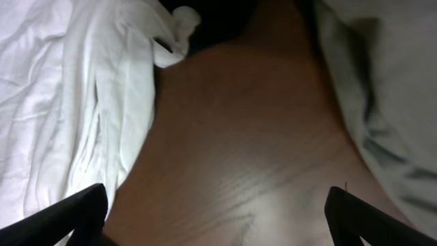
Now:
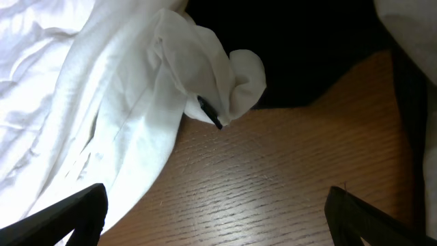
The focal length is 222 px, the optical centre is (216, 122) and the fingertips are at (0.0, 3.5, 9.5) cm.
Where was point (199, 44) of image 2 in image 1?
[149, 6]
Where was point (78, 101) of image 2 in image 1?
[80, 75]
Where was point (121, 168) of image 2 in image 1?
[123, 118]
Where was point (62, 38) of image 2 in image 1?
[57, 39]
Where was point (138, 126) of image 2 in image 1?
[124, 81]
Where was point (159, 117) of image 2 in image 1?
[136, 69]
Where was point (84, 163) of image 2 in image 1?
[97, 124]
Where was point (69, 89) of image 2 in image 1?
[72, 65]
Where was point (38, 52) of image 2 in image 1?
[43, 55]
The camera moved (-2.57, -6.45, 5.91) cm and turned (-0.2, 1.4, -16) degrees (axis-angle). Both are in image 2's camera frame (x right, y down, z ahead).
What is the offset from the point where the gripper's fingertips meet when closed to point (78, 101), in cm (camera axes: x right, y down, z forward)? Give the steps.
Same point in image 1: (80, 75)
Lens distortion: small
Corrected for the turn = (80, 75) rotated by (0.2, -1.4, 16) degrees = (91, 37)
Shift in y = 37 - 101 = -64 px
Pixels from centre = 37 - 122 = -85 px
Depth = (focal length * move down - pixels from centre * move ahead) / shift = (222 * (-6.45) - (-85) * 5.91) / (-64) = (-1431.9 - (-502.35)) / (-64) = -929.55 / (-64) = 14.5 cm
Right of the camera = (x - centre x) * depth / focal length = (78 - 216) * 14.5 / 222 = -9.0 cm
Down from the camera = (y - centre y) * depth / focal length = (101 - 122) * 14.5 / 222 = -1.4 cm
From the fingertips = (right, down, depth) - fingertips = (-9.0, -1.4, 14.5) - (0.0, 3.5, 9.5) = (-9.0, -4.9, 5.0) cm
Between the fingers? no
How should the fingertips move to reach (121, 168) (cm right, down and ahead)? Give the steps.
Same point in image 1: (123, 118)
Lens distortion: small
Corrected for the turn = (123, 118) rotated by (0.2, -1.4, 16) degrees = (121, 91)
Shift in y = 91 - 168 = -77 px
Pixels from centre = 91 - 122 = -31 px
Depth = (focal length * move down - pixels from centre * move ahead) / shift = (222 * (-6.45) - (-31) * 5.91) / (-77) = (-1431.9 - (-183.21)) / (-77) = -1248.69 / (-77) = 16.2 cm
Right of the camera = (x - centre x) * depth / focal length = (121 - 216) * 16.2 / 222 = -6.9 cm
Down from the camera = (y - centre y) * depth / focal length = (168 - 122) * 16.2 / 222 = 3.4 cm
From the fingertips = (right, down, depth) - fingertips = (-6.9, 3.4, 16.2) - (0.0, 3.5, 9.5) = (-6.9, -0.1, 6.7) cm
Between the fingers? no
